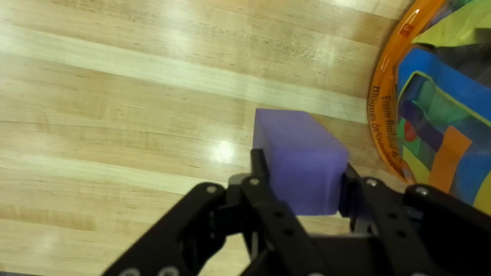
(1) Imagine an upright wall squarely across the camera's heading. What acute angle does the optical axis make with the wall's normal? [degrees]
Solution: 64
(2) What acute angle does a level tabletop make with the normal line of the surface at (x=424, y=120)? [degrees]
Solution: 1
